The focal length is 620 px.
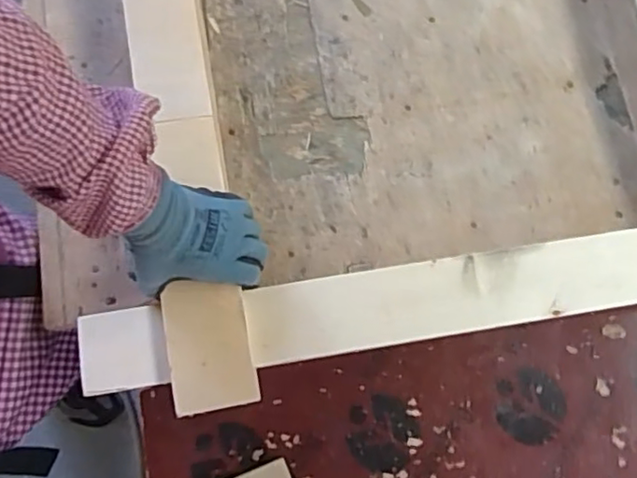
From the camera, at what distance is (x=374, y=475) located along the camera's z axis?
0.572 m

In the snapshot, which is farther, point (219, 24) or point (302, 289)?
point (219, 24)

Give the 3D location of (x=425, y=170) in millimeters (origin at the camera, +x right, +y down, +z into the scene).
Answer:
(112, -72, 646)

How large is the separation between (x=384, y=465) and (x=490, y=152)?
13.25 inches

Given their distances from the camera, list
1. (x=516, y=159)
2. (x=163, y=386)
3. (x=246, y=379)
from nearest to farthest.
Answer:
(x=246, y=379) < (x=163, y=386) < (x=516, y=159)

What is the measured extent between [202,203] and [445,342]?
271mm

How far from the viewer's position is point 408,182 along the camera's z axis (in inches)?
25.27

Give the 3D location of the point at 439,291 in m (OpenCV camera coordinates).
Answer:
(0.110, 0.048, 0.560)

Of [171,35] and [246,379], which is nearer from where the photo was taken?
[246,379]

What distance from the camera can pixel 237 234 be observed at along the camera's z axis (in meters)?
0.542

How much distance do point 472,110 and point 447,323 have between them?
24.8cm

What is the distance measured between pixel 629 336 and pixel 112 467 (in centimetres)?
92.9

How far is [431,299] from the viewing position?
0.557 meters

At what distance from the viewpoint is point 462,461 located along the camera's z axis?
576 millimetres

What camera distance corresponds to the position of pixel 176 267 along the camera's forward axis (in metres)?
0.521

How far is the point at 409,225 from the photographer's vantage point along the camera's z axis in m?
0.629

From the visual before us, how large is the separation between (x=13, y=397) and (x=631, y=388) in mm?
606

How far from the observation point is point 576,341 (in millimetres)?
607

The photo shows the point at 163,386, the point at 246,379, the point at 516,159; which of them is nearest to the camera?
the point at 246,379

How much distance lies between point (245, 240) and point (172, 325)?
0.321 ft

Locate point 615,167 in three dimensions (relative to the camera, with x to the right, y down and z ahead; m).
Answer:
(0.316, -0.076, 0.655)

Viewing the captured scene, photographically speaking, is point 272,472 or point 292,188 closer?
point 272,472

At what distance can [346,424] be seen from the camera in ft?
1.904
